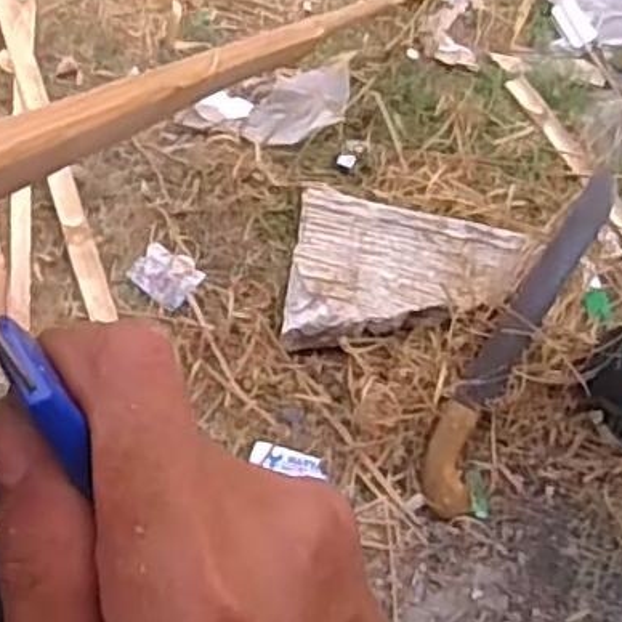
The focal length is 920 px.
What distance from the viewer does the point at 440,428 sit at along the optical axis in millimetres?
797

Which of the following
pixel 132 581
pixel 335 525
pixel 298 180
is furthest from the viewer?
pixel 298 180

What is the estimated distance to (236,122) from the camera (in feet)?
3.020

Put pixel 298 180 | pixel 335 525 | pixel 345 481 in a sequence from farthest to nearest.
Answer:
pixel 298 180 > pixel 345 481 > pixel 335 525

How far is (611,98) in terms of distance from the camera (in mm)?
936

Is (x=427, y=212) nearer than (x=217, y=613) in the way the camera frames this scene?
No

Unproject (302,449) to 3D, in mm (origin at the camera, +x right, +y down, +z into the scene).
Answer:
(-8, 120, 810)

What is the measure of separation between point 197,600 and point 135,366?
38 millimetres

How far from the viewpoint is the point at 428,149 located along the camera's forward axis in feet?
2.909

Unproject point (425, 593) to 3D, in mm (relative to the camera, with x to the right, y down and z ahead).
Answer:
(96, 235, 782)

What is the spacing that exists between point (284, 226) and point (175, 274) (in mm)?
114

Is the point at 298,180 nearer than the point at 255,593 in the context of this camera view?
No

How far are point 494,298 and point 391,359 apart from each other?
104 millimetres

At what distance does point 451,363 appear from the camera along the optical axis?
0.804 metres

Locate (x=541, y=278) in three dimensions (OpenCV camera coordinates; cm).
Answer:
(20.0, -2.9, 80.1)

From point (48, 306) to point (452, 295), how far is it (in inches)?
14.78

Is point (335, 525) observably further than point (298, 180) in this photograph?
No

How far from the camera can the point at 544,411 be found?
828mm

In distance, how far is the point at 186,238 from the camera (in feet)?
2.865

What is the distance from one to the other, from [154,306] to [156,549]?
711 millimetres

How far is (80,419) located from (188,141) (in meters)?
0.786

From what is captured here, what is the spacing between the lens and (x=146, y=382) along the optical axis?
15.1 centimetres

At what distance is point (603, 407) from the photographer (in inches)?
32.61
